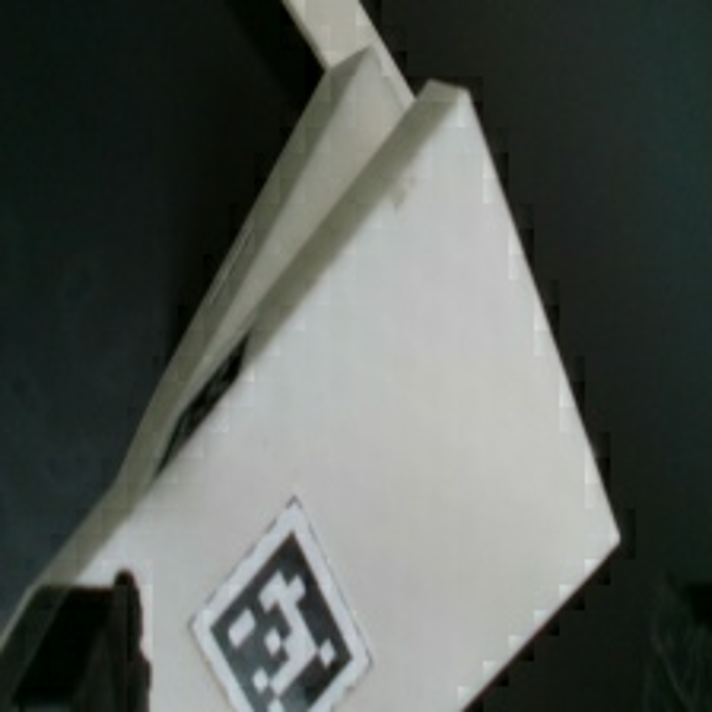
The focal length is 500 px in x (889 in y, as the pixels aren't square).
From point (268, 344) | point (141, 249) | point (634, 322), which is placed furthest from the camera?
point (634, 322)

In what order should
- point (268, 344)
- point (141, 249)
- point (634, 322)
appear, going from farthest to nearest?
1. point (634, 322)
2. point (141, 249)
3. point (268, 344)

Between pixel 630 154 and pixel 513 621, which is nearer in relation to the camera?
pixel 513 621

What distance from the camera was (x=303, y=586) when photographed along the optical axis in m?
0.094

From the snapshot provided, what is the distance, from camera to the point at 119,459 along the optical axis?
0.263 metres

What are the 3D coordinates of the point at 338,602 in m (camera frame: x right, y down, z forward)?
(-0.004, 0.027, 0.096)

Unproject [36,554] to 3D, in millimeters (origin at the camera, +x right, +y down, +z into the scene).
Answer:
(-170, 60, 264)

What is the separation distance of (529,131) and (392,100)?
0.560ft

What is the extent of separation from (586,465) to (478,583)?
24 mm

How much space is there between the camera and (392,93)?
122mm

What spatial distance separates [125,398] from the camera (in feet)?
0.848

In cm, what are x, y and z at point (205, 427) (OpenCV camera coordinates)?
(-2.7, 0.8, 8.8)

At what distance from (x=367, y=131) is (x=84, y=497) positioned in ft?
0.711

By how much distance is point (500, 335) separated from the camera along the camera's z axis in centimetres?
9.1

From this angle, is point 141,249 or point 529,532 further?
point 141,249

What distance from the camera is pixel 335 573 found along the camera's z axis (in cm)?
9.5

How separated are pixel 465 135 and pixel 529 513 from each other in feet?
0.140

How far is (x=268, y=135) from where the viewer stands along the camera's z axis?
0.250 metres

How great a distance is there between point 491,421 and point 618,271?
0.233m

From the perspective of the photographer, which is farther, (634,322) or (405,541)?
(634,322)

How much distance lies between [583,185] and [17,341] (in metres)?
0.296

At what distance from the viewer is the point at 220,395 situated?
90mm

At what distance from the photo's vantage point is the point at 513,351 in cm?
9.1
